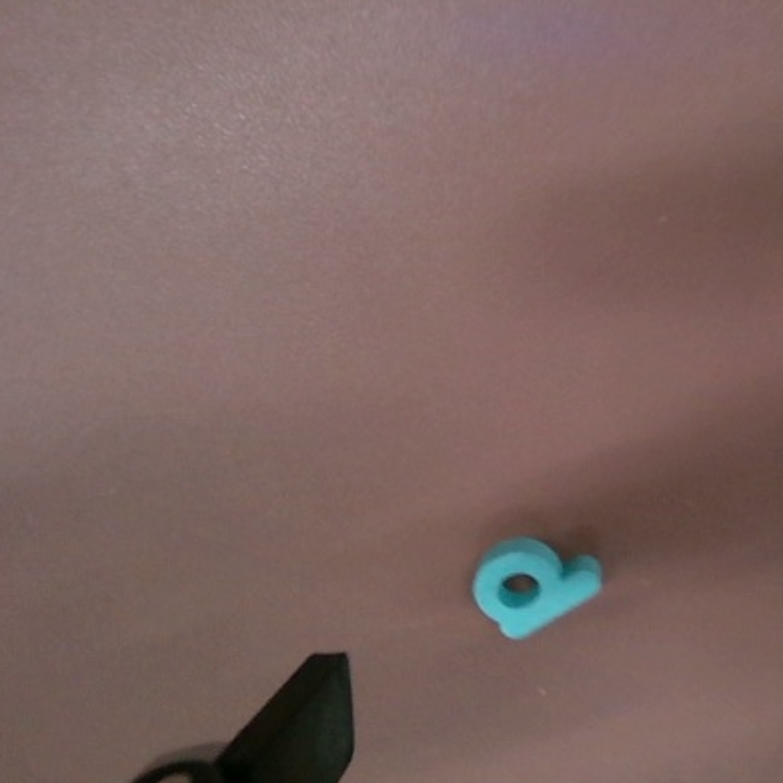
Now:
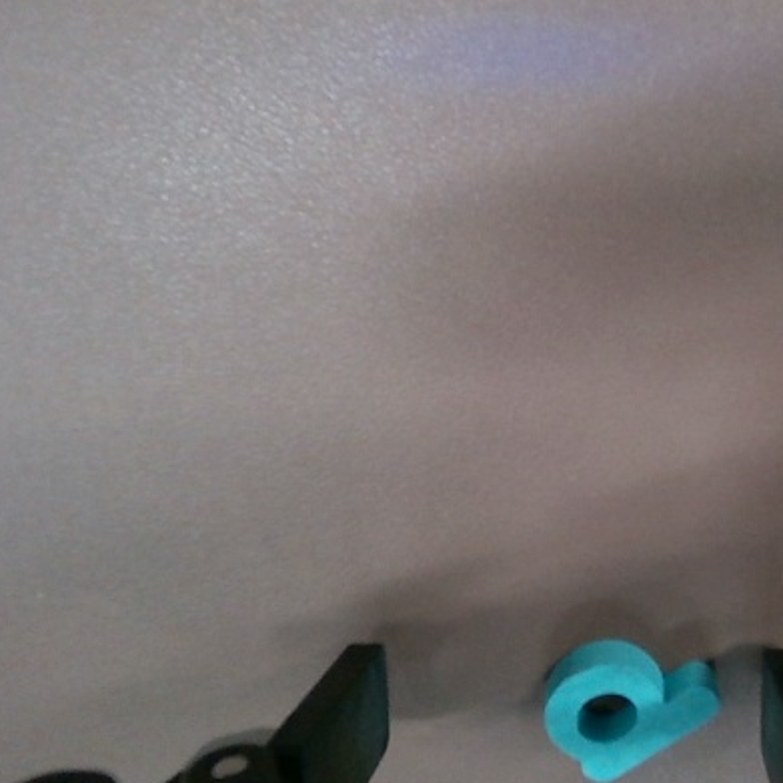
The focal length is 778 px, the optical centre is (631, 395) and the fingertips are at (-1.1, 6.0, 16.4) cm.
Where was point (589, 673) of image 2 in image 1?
[506, 558]
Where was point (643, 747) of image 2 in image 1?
[545, 613]
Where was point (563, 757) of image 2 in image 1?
[485, 618]
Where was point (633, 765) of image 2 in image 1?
[538, 627]
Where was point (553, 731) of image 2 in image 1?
[479, 600]
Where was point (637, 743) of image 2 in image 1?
[540, 610]
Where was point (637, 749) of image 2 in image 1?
[540, 615]
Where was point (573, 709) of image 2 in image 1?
[494, 584]
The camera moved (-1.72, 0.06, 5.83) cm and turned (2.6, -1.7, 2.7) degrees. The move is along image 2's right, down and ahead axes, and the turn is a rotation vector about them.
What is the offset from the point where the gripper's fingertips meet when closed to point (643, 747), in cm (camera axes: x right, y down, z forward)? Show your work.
Match in image 1: (545, 613)
Lens distortion: small
Without the rotation = (545, 613) rotated by (-2.6, 1.7, -2.7) degrees = (579, 654)
Shift in y = 654 - 747 = -93 px
Pixels from centre = 654 - 395 = 259 px
Depth = (focal length * move down - pixels from centre * move ahead) / shift = (778 * 0.06 - 259 * 5.83) / (-93) = (46.68 - 1509.97) / (-93) = -1463.29 / (-93) = 15.7 cm
Right of the camera = (x - centre x) * depth / focal length = (643 - 631) * 15.7 / 778 = 0.2 cm
Down from the camera = (y - centre y) * depth / focal length = (747 - 395) * 15.7 / 778 = 7.1 cm
From the fingertips = (right, down, depth) - fingertips = (0.2, 7.1, 15.7) - (-1.1, 6.0, 16.4) = (1.3, 1.1, -0.7) cm
Would the fingertips close on that exact spot? maybe
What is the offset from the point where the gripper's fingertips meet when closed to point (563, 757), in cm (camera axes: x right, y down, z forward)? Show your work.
Match in image 1: (485, 618)
Lens distortion: small
Without the rotation = (485, 618) rotated by (-2.6, 1.7, -2.7) degrees = (518, 662)
Shift in y = 662 - 757 = -95 px
Pixels from centre = 662 - 395 = 267 px
Depth = (focal length * move down - pixels from centre * move ahead) / shift = (778 * 0.06 - 267 * 5.83) / (-95) = (46.68 - 1556.61) / (-95) = -1509.93 / (-95) = 15.9 cm
Right of the camera = (x - centre x) * depth / focal length = (563 - 631) * 15.9 / 778 = -1.4 cm
Down from the camera = (y - centre y) * depth / focal length = (757 - 395) * 15.9 / 778 = 7.4 cm
From the fingertips = (right, down, depth) - fingertips = (-1.4, 7.4, 15.9) - (-1.1, 6.0, 16.4) = (-0.3, 1.4, -0.5) cm
Would the fingertips close on that exact spot? maybe
